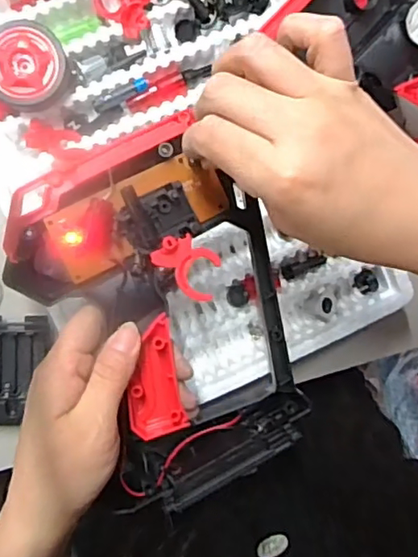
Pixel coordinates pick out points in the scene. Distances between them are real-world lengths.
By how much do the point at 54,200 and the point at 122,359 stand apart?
9.4cm

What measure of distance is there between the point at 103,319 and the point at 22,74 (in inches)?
7.31

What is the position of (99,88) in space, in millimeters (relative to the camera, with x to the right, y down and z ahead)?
(-79, -137, 399)

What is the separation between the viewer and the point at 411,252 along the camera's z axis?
25.9 cm

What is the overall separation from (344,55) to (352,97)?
18 mm

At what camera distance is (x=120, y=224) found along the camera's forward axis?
0.997ft

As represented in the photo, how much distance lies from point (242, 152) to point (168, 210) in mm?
84

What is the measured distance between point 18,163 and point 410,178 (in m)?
0.281

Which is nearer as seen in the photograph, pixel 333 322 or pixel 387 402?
pixel 333 322

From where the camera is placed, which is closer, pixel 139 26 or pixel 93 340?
pixel 93 340

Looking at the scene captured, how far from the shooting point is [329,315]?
0.434 m

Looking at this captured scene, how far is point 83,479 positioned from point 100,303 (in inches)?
3.62

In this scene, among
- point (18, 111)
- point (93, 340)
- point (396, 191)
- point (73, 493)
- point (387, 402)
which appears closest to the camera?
point (396, 191)

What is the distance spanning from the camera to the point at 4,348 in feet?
1.398

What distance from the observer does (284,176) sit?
230 millimetres

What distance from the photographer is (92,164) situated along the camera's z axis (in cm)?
30.5

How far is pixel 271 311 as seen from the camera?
327 millimetres

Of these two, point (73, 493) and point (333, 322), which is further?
point (333, 322)

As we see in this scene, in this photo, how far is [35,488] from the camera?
0.916ft

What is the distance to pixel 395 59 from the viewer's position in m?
0.395

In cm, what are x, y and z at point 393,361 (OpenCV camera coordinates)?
(22.2, 9.9, 68.7)

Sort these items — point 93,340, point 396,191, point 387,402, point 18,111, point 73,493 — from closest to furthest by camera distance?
point 396,191, point 73,493, point 93,340, point 18,111, point 387,402

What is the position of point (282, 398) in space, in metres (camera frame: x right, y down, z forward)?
(0.043, 0.070, 0.330)
